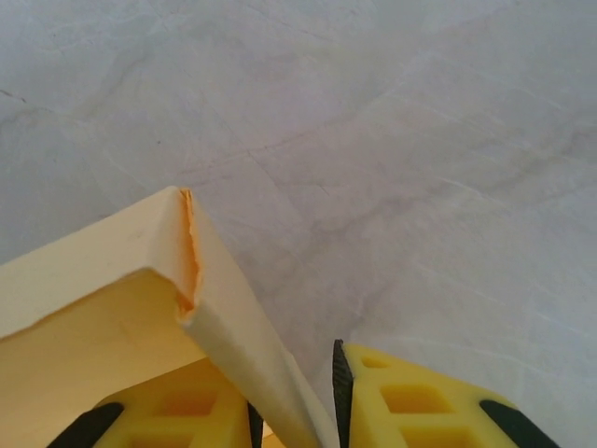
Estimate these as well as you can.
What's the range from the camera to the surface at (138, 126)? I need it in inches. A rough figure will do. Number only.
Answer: 6
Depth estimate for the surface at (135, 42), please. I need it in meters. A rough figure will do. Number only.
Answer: 0.16
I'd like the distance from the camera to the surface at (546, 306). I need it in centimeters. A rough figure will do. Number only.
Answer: 13
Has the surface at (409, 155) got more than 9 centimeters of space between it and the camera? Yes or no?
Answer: yes
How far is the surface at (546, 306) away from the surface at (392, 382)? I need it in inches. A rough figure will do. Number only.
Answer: 4
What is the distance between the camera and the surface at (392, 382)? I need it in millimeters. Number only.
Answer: 69
